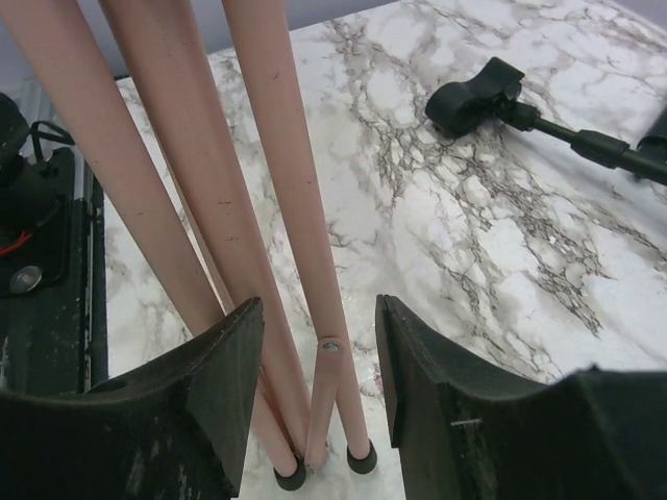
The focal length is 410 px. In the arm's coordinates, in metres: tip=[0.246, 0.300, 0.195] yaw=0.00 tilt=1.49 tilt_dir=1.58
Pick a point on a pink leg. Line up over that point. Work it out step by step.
Pink leg: pixel (52, 33)
Spot straight below the gripper: (325, 326)
Offset right in the picture ≈ -0.045 m
Offset up in the picture ≈ 0.013 m
Picture right, in the arm's axes = (cos(yaw), sin(yaw)) = (cos(0.00), sin(0.00)) = (1.000, 0.000)
Picture up, in the arm's axes = (-sin(yaw), cos(yaw)) = (0.000, 1.000)
Move = offset right · picture right + offset up · picture up = -0.045 · (1.000, 0.000) + 0.013 · (0.000, 1.000) = (-0.045, 0.013) m
New position = tip + move = (0.246, 0.300) + (-0.045, 0.013) = (0.201, 0.313) m
Length of the move = √((-0.045)² + 0.013²) = 0.047 m
Lined up before the move (within 0.02 m)? 0.047 ≥ 0.02, so no
